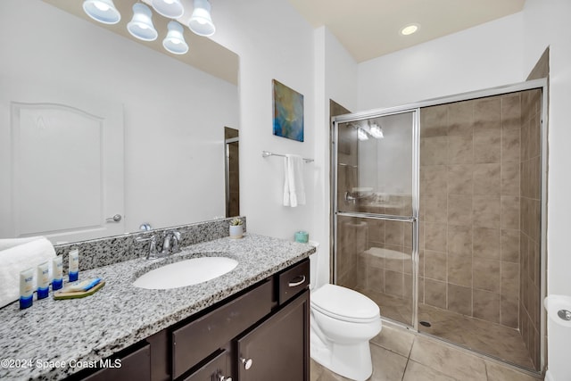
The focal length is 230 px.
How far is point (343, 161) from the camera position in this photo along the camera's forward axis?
2.26 m

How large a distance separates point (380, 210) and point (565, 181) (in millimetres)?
1123

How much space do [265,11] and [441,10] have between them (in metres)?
1.44

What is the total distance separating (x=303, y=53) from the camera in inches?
77.0

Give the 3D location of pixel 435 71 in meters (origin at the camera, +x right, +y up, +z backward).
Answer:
(1.48, 1.17, -2.23)

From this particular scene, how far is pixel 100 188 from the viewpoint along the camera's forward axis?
2.89ft

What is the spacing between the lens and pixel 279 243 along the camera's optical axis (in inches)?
46.6

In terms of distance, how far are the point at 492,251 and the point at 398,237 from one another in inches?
32.2

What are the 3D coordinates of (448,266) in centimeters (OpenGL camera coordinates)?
(162, -76, -226)

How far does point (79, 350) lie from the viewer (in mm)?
425

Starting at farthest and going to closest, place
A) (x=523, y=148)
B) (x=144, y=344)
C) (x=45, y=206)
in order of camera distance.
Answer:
(x=523, y=148) > (x=45, y=206) > (x=144, y=344)

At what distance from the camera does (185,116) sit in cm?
116

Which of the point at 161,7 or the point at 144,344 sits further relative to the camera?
the point at 161,7

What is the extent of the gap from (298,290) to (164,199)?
30.0 inches

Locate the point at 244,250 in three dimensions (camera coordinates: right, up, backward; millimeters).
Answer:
(-197, -284, -1073)

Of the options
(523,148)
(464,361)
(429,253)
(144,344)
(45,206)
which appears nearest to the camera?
(144,344)

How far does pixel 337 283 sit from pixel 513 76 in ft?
7.83

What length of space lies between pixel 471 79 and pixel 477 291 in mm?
1972

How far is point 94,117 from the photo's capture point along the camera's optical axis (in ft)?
2.84

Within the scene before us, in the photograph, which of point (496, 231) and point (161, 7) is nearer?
point (161, 7)

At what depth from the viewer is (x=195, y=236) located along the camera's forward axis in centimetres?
118

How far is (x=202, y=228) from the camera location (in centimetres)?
121

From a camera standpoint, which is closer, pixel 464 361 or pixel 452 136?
pixel 464 361
